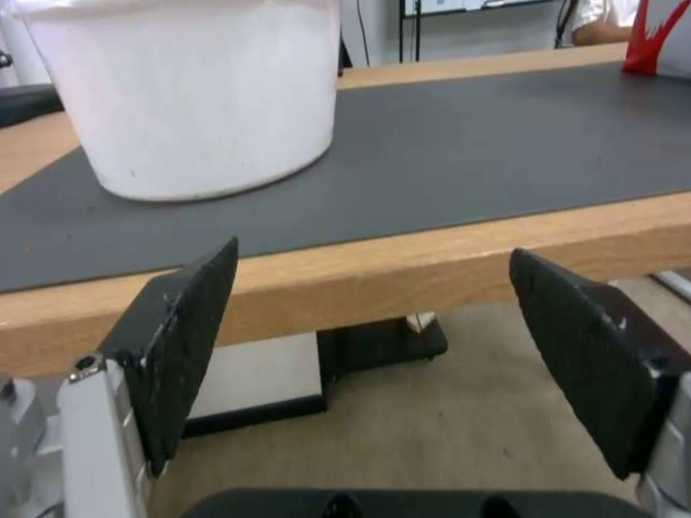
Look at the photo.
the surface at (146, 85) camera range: 18.8 centimetres
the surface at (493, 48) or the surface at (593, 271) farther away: The surface at (493, 48)
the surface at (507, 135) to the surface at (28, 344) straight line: 33.1 centimetres
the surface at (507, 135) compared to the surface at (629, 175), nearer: The surface at (629, 175)
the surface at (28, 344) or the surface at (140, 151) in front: The surface at (28, 344)
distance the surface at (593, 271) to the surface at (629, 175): 8.2 centimetres
